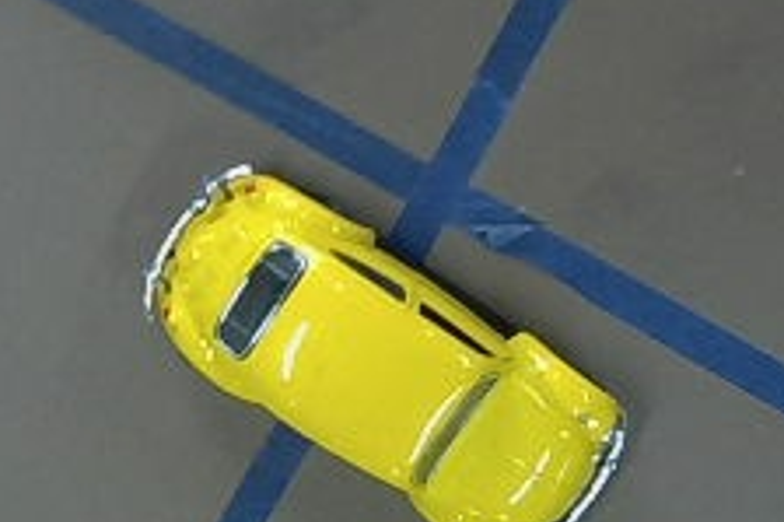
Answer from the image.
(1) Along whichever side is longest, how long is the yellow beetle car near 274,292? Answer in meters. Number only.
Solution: 0.114
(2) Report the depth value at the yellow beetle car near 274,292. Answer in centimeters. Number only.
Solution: 34.7
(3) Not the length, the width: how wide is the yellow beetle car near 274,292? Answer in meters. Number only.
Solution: 0.044
